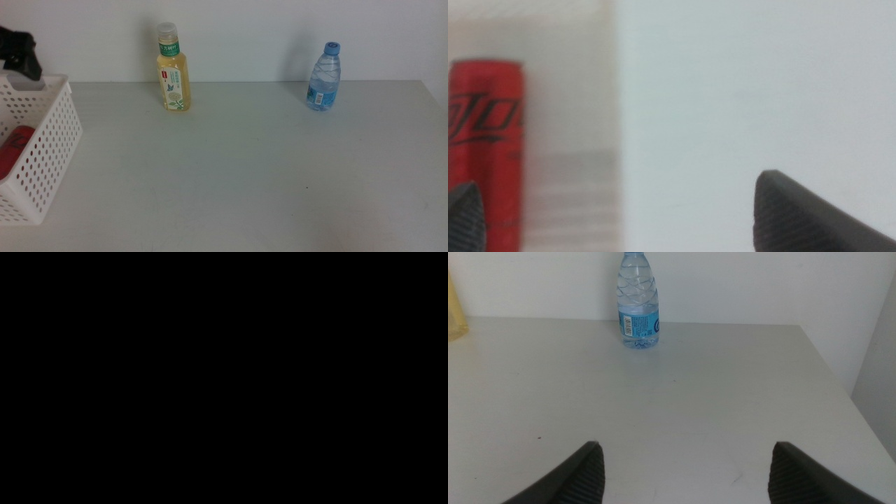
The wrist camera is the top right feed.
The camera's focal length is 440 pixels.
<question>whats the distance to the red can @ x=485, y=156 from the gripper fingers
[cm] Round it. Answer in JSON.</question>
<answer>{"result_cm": 21}</answer>
